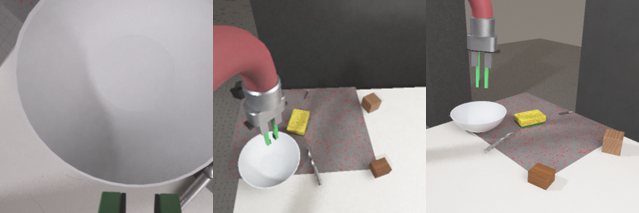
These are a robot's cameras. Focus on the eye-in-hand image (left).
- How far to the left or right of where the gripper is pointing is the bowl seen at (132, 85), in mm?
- 11 millimeters left.
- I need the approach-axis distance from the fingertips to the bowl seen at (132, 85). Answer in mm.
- Approximately 140 millimeters.
